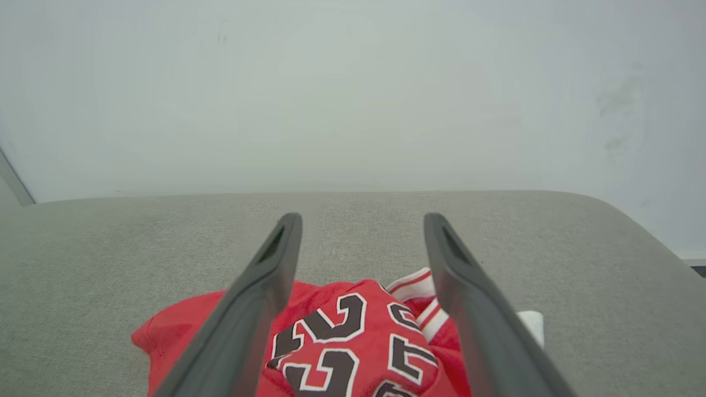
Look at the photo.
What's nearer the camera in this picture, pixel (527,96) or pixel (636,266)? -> pixel (636,266)
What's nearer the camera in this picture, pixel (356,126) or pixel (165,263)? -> pixel (165,263)
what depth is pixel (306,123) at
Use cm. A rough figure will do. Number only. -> 63
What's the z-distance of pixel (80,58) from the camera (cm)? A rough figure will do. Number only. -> 61
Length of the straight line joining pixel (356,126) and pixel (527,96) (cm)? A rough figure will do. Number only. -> 32
